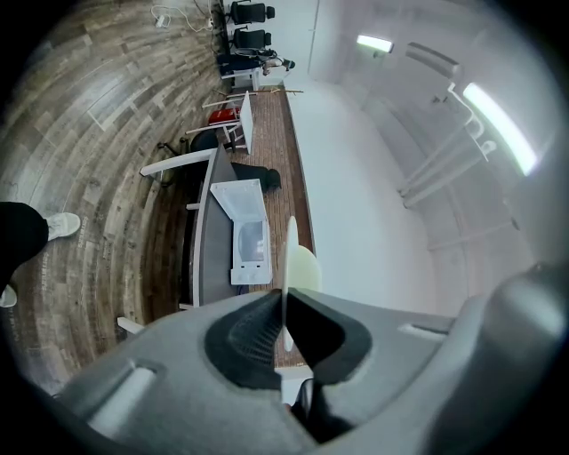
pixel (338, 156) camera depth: 66.7 in.
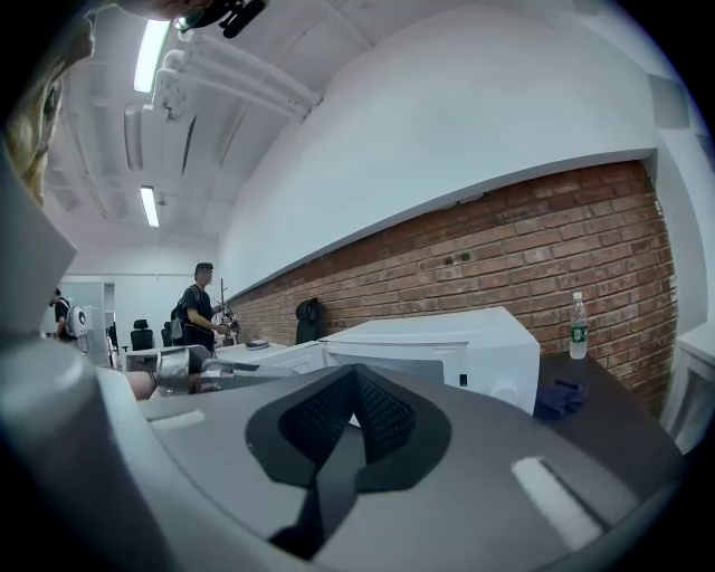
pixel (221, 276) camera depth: 128.2 in.
